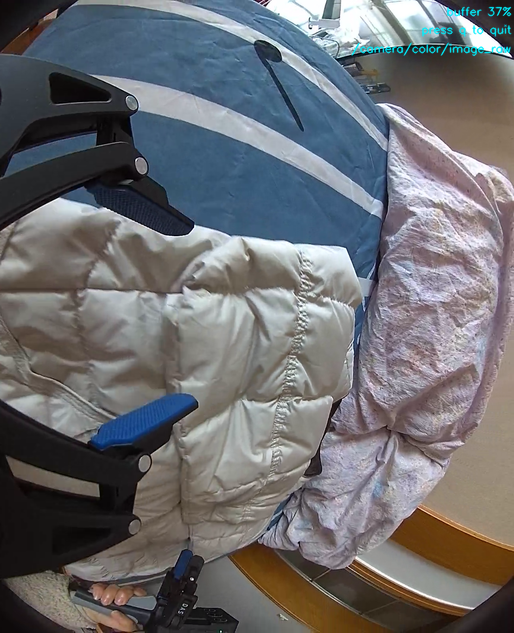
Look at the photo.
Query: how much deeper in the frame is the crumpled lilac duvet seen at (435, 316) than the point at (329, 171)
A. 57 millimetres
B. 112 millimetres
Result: A
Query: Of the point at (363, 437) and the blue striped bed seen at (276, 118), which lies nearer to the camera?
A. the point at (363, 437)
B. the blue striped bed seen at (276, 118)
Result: B
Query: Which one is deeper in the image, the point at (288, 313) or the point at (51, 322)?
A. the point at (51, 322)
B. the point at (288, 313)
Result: B
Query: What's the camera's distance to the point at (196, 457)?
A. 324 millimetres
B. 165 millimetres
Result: B
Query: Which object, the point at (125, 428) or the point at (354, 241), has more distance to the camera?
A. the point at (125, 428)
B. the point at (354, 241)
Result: B
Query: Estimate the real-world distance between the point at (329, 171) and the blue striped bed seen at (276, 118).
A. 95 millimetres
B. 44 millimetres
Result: A
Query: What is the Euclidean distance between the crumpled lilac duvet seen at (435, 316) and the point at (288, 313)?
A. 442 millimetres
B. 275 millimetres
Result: B
